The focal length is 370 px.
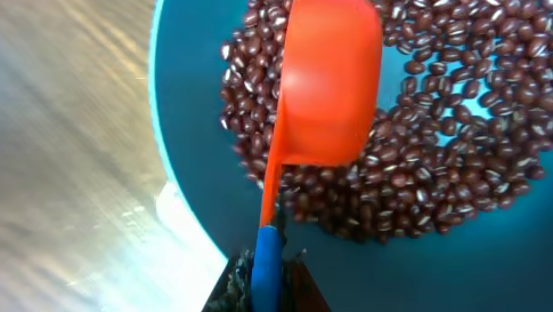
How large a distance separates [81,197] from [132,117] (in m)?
0.07

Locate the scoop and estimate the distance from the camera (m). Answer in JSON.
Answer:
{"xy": [330, 73], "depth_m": 0.112}

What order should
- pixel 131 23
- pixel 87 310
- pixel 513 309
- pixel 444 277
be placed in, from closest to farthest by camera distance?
pixel 513 309 → pixel 444 277 → pixel 131 23 → pixel 87 310

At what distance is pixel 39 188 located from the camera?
10.70 inches

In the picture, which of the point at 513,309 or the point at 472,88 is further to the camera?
the point at 472,88

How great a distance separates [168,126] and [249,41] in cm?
5.1

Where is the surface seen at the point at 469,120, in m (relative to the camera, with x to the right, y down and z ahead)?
(0.077, -0.014, 0.146)

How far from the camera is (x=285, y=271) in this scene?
84 mm

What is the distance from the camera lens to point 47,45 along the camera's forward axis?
0.26m

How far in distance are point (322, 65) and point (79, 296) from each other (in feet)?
0.84

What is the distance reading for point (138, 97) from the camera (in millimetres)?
242

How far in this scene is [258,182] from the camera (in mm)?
154

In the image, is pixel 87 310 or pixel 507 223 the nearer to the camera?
pixel 507 223

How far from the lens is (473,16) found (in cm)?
14.0

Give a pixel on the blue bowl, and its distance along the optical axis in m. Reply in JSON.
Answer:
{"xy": [181, 63], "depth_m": 0.135}

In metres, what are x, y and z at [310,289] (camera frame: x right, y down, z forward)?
(0.007, 0.027, 0.075)

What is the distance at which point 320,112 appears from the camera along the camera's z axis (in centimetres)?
11.4

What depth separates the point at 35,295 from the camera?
28.2 cm

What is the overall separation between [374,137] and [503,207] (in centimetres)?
5.6
